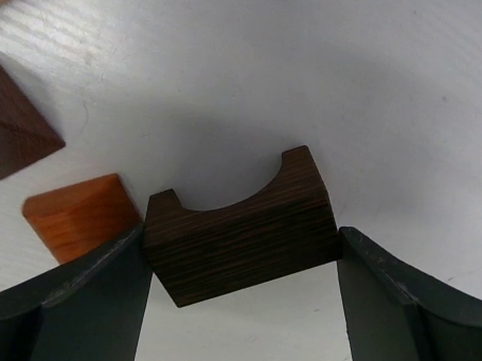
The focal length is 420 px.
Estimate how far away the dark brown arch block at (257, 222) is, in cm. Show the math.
Physical span ≈ 6.2 cm
Opposite edges: (146, 260), (328, 199)
Apparent span = √((328 - 146)² + (260 - 199)²) = 192 px
Distance = focal length × physical span / apparent span = 420 × 6.2 / 192 = 13.6 cm
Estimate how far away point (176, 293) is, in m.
0.143
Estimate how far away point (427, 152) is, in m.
0.152
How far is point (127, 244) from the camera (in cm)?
12.4
